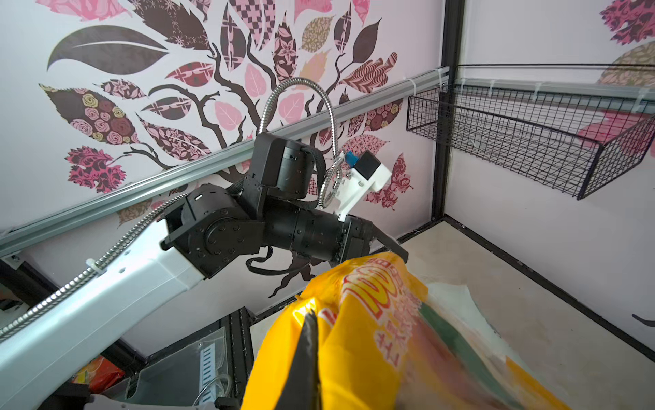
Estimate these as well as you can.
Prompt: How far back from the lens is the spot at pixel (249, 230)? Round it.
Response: 23 centimetres

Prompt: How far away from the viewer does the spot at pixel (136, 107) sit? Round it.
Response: 41 centimetres

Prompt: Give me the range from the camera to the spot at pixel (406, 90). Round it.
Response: 57 centimetres

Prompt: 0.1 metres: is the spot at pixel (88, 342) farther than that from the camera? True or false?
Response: True

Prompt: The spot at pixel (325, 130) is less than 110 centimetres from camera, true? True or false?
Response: True

